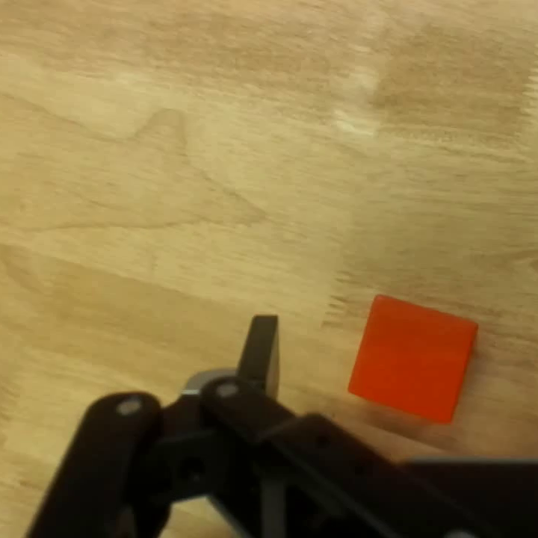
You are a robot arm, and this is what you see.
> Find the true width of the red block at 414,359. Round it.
3cm
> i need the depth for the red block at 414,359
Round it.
17cm
